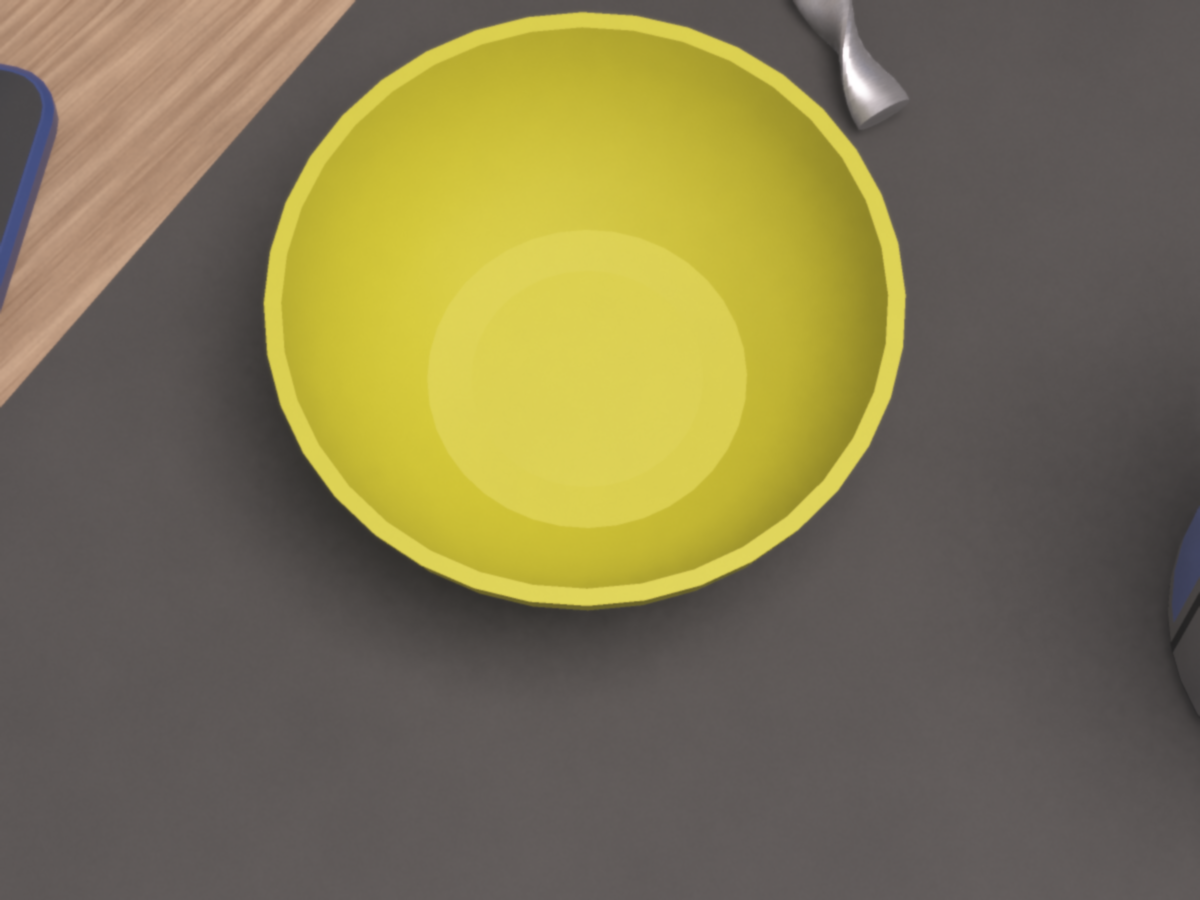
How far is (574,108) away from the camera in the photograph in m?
0.594

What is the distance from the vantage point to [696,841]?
22.44 inches

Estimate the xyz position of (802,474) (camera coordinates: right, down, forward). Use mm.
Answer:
(36, 4, 569)

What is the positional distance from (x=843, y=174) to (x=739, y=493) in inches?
2.39

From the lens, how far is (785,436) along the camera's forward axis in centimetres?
58.2

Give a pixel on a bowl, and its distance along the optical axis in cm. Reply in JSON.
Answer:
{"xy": [584, 310], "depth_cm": 60.1}

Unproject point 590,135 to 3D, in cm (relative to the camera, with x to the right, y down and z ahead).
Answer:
(-0.2, -5.9, 59.8)

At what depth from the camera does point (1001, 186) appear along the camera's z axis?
0.613 m

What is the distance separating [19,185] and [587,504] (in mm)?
125

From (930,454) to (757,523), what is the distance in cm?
4.6

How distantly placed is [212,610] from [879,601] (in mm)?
122

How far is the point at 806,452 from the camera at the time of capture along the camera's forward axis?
1.882ft

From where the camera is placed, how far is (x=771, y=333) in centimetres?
59.4

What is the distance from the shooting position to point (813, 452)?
0.571m

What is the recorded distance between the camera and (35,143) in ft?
1.998

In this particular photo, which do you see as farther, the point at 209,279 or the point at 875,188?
the point at 209,279
